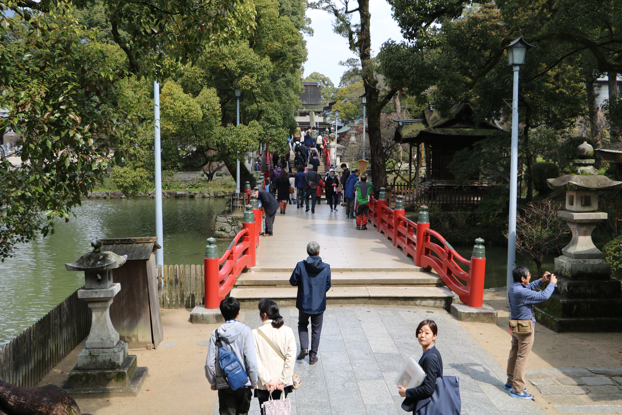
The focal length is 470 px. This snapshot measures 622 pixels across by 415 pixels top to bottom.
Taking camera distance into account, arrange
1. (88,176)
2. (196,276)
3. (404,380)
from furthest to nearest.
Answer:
(196,276)
(88,176)
(404,380)

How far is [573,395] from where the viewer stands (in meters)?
6.07

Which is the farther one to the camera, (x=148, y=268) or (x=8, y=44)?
(x=148, y=268)

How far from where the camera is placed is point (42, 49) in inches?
249

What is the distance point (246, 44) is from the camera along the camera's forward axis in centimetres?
2203

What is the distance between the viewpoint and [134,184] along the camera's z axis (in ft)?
62.7

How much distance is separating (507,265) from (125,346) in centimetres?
1148

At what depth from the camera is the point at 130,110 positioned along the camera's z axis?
6684mm

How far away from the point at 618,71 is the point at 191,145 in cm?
1800

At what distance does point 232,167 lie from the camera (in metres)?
25.8

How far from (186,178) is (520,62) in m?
38.6

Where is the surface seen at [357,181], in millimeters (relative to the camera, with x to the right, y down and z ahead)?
(1655, -916, 16453)

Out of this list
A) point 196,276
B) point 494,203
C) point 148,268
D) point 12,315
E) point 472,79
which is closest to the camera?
point 148,268

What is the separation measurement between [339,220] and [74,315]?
11.3 m

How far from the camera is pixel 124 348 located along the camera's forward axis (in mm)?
6312

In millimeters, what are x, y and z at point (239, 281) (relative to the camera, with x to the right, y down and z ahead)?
(-1534, 1579, 9953)

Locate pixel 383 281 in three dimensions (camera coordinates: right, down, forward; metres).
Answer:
(1.58, 1.60, 10.09)

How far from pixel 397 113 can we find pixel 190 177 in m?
20.7

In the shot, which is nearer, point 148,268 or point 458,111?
point 148,268

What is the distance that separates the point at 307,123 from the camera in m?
63.8

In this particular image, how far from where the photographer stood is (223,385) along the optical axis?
4.19 metres

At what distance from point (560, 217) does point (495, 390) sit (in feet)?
42.6
